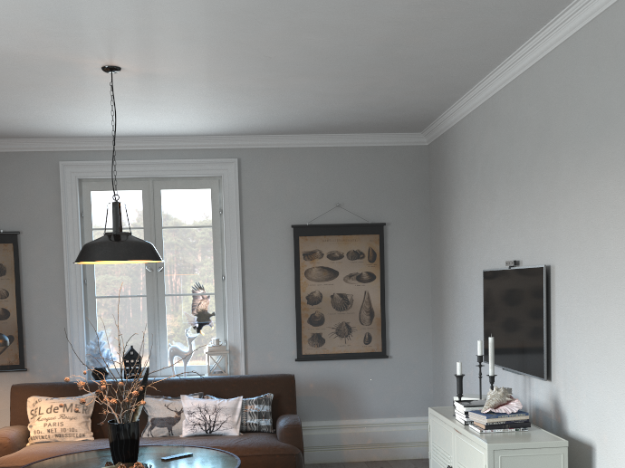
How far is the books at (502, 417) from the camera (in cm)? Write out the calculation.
Edge pixels: (469, 418), (529, 417)
Physical size: about 29.8 cm
Size in the image = sqrt((529 - 469)^2 + (418 - 417)^2) = 60 px
Focal length: about 800 px
Distance = focal length * physical size / size in the image = 800 * 29.8 / 60 = 397.3 cm
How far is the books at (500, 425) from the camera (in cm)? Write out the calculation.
Edge pixels: (469, 425), (530, 423)
Physical size: about 30.6 cm
Size in the image = sqrt((530 - 469)^2 + (425 - 423)^2) = 61 px
Distance = focal length * physical size / size in the image = 800 * 30.6 / 61 = 401.3 cm
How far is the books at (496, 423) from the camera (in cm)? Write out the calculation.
Edge pixels: (471, 424), (530, 423)
Physical size: about 29.8 cm
Size in the image = sqrt((530 - 471)^2 + (424 - 423)^2) = 59 px
Distance = focal length * physical size / size in the image = 800 * 29.8 / 59 = 404.1 cm
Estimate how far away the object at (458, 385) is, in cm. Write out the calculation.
Edge pixels: (457, 361), (454, 405)
Physical size: about 24.4 cm
Size in the image = sqrt((457 - 454)^2 + (405 - 361)^2) = 44 px
Distance = focal length * physical size / size in the image = 800 * 24.4 / 44 = 443.6 cm
